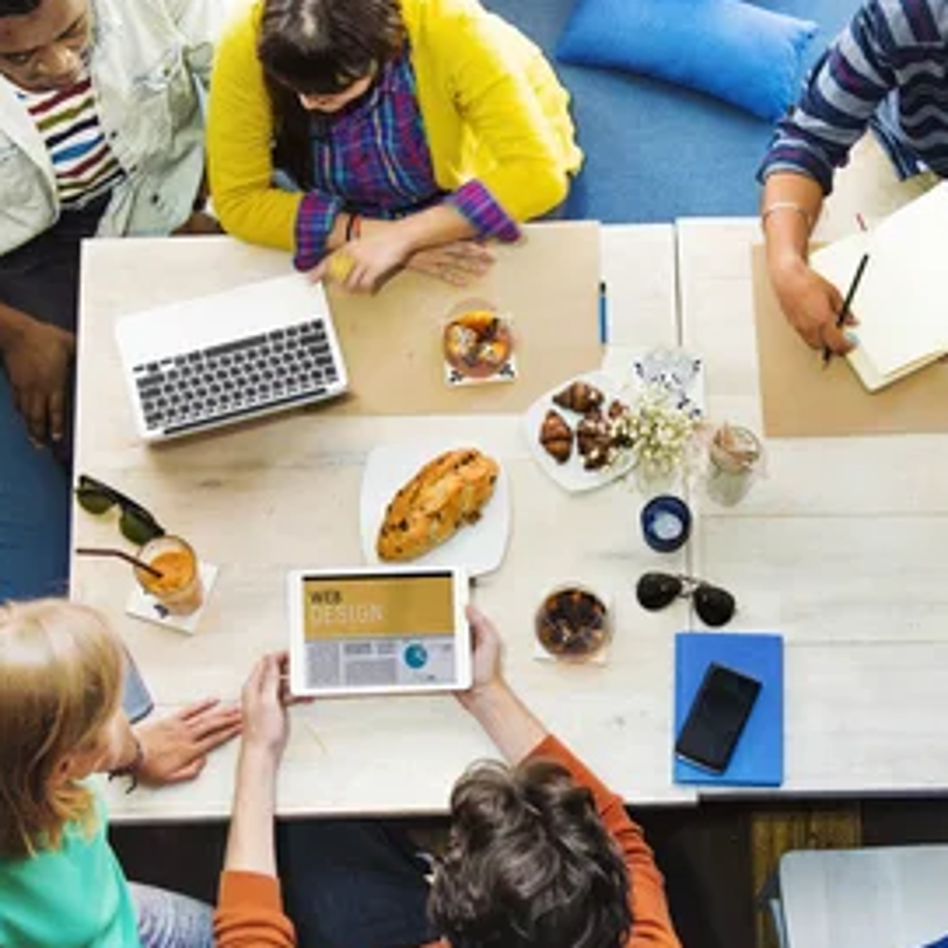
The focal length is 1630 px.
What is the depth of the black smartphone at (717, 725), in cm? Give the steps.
Edges: (737, 670), (696, 768)
True span parallel to the image plane: about 12.9 cm
Span in the image = sqrt((737 - 696)^2 + (768 - 670)^2) = 106 px
Depth = focal length * true span / span in the image = 1630 * 12.9 / 106 = 198.4 cm
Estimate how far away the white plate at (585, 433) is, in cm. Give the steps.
Edges: (579, 376), (579, 493)
True span parallel to the image plane: about 15.3 cm
Span in the image = 493 - 376 = 117 px
Depth = focal length * true span / span in the image = 1630 * 15.3 / 117 = 213.2 cm
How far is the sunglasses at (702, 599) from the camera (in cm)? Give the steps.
Edges: (635, 584), (737, 611)
True span parallel to the image plane: about 13.0 cm
Span in the image = sqrt((737 - 635)^2 + (611 - 584)^2) = 106 px
Depth = focal length * true span / span in the image = 1630 * 13.0 / 106 = 199.9 cm
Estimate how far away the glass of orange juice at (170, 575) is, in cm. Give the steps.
Edges: (172, 535), (172, 614)
True span parallel to the image plane: about 9.9 cm
Span in the image = 614 - 535 = 79 px
Depth = focal length * true span / span in the image = 1630 * 9.9 / 79 = 204.3 cm
